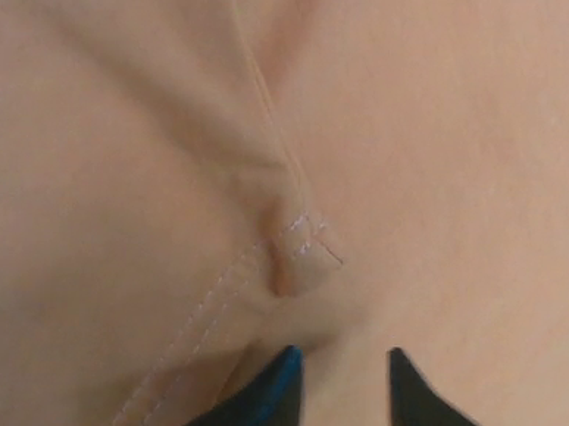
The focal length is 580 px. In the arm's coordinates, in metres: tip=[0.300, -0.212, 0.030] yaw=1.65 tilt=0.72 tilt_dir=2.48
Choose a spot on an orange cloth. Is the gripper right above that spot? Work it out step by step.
Orange cloth: at (559, 132)
Where the gripper would land: (316, 338)
Offset right in the picture: about 0.085 m
Offset up in the picture: about 0.051 m
Picture right, in the arm's axes = (cos(yaw), sin(yaw)) = (cos(1.65), sin(1.65)) = (-0.079, 0.997)
Picture up, in the arm's axes = (-sin(yaw), cos(yaw)) = (-0.997, -0.079)
Move = offset right * picture right + offset up * picture up = 0.085 * (-0.079, 0.997) + 0.051 * (-0.997, -0.079) = (-0.058, 0.081) m
Goal = tip + move = (0.300, -0.212) + (-0.058, 0.081) = (0.242, -0.131) m
Length of the move = sqrt((-0.058)^2 + 0.081^2) = 0.100 m
Lined up (within 0.02 m)? 0.100 >= 0.02, so no
